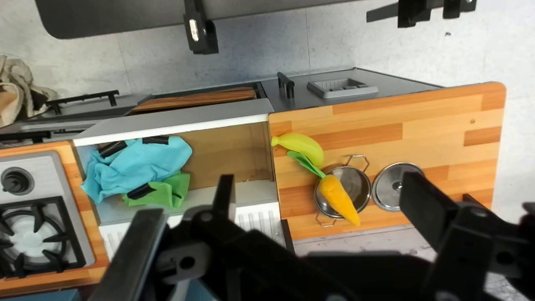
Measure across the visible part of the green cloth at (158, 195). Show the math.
True size ≈ 10.6 cm
Edges: (134, 205), (188, 185)
Size in pixels = √((188 - 134)² + (205 - 185)²) = 58 px
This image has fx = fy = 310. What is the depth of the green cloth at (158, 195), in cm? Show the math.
Depth = focal length · true size / size in pixels = 310 · 10.6 / 58 = 56.7 cm
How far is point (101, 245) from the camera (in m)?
0.584
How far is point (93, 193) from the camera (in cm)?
54.8
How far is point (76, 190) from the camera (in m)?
0.554
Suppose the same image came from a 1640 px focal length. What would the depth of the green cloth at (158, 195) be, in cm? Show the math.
Depth = focal length · true size / size in pixels = 1640 · 10.6 / 58 = 299.7 cm
